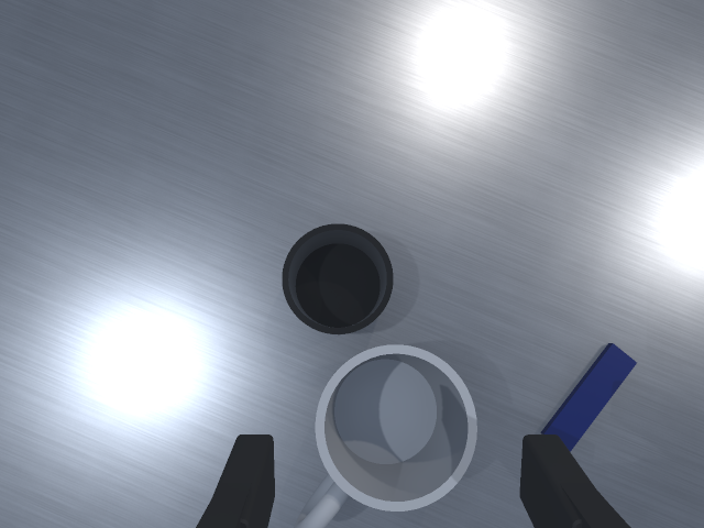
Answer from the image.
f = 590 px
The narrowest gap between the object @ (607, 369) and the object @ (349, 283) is 11.6 cm.
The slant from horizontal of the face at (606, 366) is 0 deg.
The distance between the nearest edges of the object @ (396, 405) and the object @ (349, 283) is 1.1 cm.
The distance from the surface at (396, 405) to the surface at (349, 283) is 7.5 cm.
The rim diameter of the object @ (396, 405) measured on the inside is 6.6 cm.
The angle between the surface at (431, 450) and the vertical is 6 deg.
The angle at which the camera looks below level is 82 deg.
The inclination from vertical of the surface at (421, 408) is 90 deg.
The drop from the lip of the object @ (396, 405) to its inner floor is 6.4 cm.
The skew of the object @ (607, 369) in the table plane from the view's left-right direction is 50 deg.
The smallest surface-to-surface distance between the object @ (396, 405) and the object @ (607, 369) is 5.6 cm.
